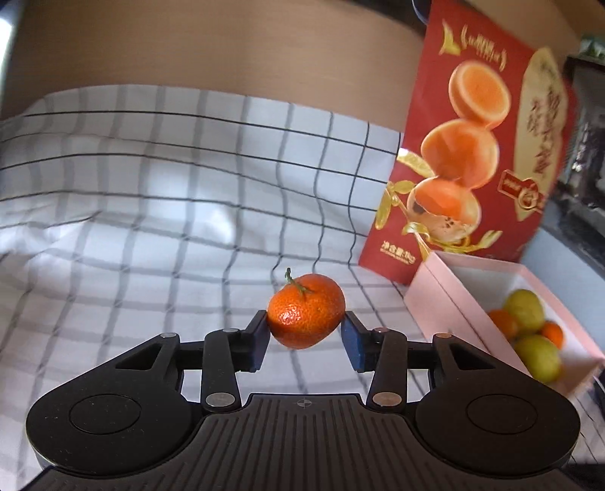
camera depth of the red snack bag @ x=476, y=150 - 9.6 in
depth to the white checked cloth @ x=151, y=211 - 9.1 in
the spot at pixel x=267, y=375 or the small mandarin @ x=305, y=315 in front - The small mandarin @ x=305, y=315
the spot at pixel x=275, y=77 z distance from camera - 10.3 in
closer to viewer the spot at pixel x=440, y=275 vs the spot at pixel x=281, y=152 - The spot at pixel x=440, y=275
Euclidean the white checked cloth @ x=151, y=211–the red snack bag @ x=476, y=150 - 12.9 in
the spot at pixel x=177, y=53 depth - 8.7 in
